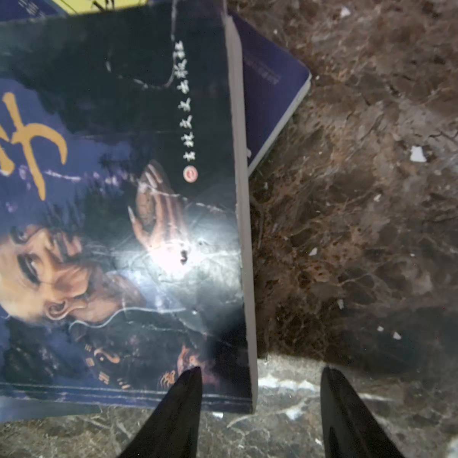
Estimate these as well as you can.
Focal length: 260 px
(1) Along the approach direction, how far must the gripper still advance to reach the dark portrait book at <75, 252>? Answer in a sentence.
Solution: In the gripper's forward direction, the gap from the tips to the dark portrait book at <75, 252> measures 31 mm.
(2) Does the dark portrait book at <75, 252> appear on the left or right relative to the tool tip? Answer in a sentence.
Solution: Aligning the TCP with the dark portrait book at <75, 252> requires a shift to the left.
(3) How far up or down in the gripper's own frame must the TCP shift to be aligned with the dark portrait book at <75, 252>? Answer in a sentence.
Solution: The gripper's vertical error to the dark portrait book at <75, 252>, expressed in its own frame, is 35 mm up.
